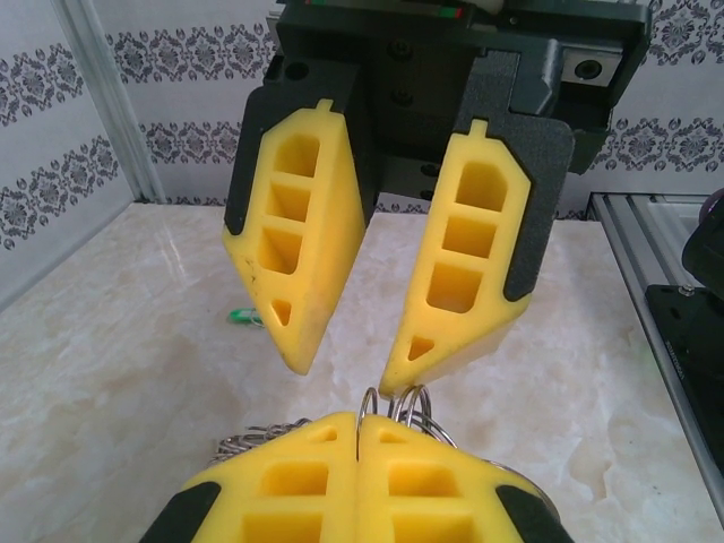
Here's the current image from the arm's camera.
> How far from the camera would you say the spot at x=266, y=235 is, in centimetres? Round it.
11 cm.
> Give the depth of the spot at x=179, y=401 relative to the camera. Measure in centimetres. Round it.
40 cm.
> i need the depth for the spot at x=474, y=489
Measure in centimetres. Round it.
6 cm.
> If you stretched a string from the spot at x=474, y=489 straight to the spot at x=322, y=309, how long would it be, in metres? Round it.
0.07 m.
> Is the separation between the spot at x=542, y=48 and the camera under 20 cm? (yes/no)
Yes.
